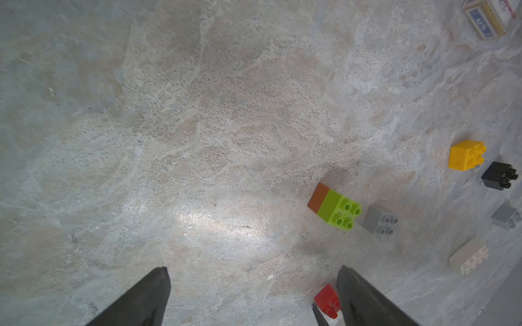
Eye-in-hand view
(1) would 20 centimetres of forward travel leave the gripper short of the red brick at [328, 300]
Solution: Nope
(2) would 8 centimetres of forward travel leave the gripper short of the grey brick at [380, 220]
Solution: Yep
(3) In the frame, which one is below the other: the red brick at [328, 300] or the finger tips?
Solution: The red brick at [328, 300]
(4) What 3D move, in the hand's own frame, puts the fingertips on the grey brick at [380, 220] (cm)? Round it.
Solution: Right 17 centimetres, down 8 centimetres, forward 13 centimetres
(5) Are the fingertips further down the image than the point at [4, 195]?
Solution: Yep
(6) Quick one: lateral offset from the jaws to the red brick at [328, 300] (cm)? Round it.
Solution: Right 11 centimetres
